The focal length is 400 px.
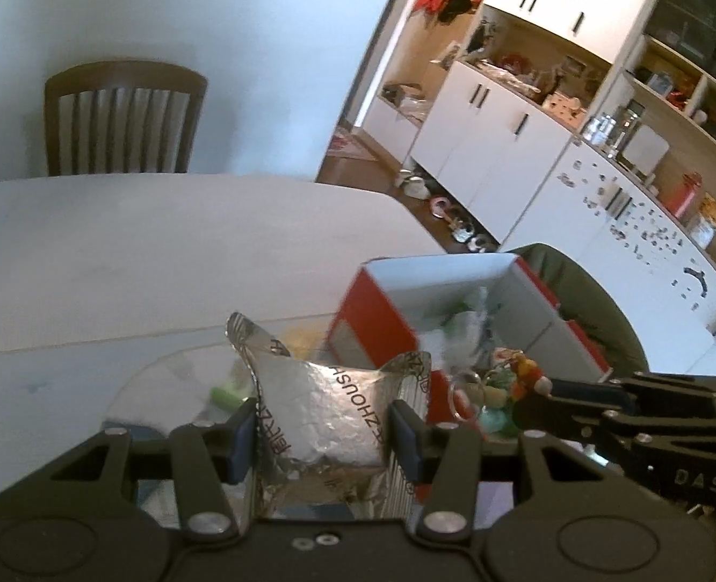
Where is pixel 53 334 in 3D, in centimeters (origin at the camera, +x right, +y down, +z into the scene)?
(-28.6, 3.7, 29.4)

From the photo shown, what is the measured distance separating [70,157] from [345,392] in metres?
1.07

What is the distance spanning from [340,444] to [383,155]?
2.65 metres

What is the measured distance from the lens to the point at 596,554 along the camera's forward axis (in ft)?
0.14

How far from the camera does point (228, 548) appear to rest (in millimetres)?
51

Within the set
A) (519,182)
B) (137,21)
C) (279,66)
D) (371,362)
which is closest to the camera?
(371,362)

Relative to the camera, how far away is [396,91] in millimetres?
2443

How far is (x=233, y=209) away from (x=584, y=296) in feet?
2.39

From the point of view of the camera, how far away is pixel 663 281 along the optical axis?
1396mm

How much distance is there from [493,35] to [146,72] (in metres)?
2.13

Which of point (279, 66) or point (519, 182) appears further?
point (519, 182)

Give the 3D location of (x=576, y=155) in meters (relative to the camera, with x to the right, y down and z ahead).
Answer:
(1.040, -0.651, 1.616)

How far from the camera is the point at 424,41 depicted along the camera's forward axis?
230.3cm

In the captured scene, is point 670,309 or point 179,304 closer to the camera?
point 179,304

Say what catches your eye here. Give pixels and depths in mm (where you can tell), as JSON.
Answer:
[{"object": "crinkled silver foil packet", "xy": [332, 410], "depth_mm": 125}, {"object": "coloured toy", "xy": [520, 378]}]

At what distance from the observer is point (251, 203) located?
56.1 centimetres

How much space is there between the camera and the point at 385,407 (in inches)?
5.11

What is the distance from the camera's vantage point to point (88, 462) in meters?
0.07
